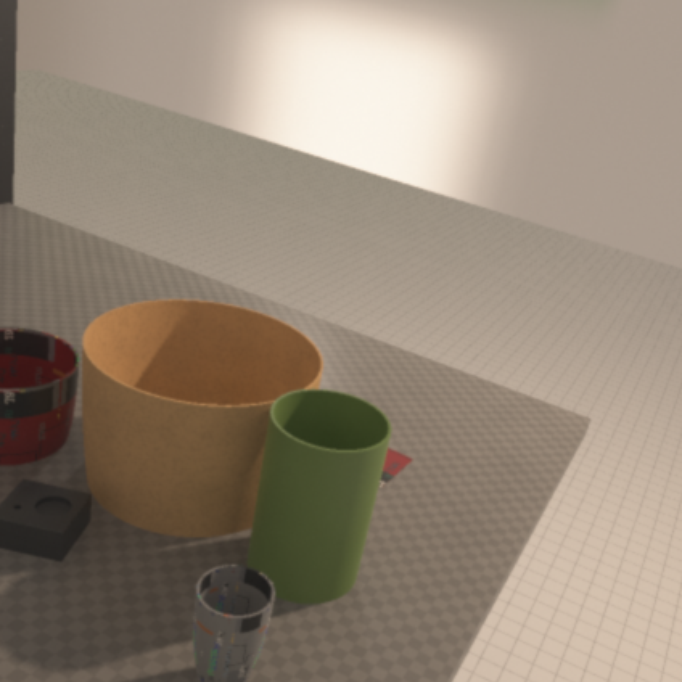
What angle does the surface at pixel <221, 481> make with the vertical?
5°.

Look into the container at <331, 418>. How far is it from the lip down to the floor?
0.164 metres.

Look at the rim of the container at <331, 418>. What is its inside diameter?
0.108 metres.

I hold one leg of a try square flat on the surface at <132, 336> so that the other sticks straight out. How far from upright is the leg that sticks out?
88°.

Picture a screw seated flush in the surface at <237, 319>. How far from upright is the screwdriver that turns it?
89°.

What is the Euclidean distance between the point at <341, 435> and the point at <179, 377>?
0.274 metres.

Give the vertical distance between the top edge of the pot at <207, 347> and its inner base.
0.157 metres.

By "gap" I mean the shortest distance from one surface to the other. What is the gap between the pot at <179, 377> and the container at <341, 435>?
0.007 metres.

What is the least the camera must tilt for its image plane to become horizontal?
66°.

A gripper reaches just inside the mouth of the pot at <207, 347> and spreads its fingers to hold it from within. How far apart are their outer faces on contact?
0.241 metres.

